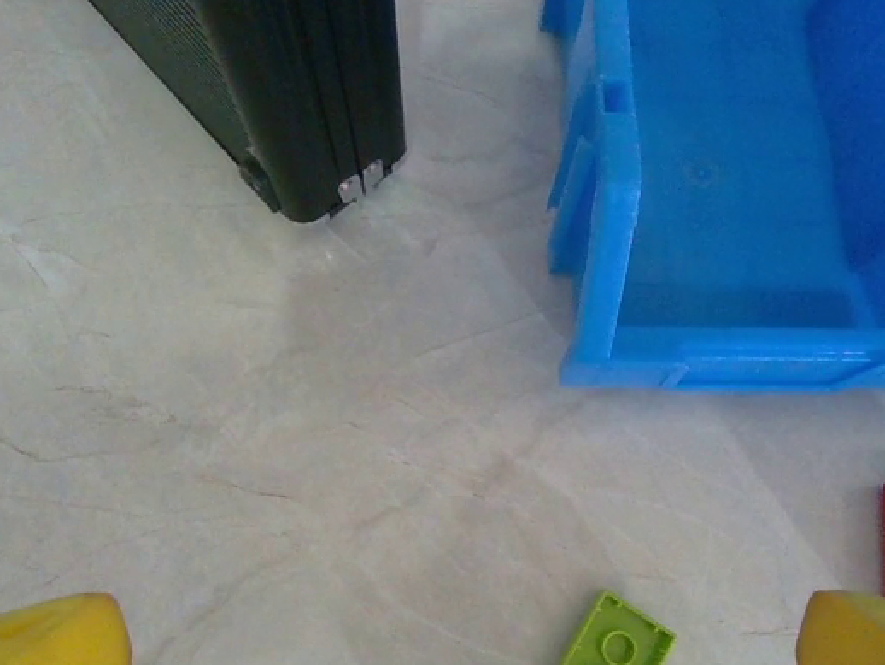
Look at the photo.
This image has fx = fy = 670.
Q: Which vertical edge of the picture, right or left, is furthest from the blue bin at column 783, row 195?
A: left
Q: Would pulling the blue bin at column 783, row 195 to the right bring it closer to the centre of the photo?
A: no
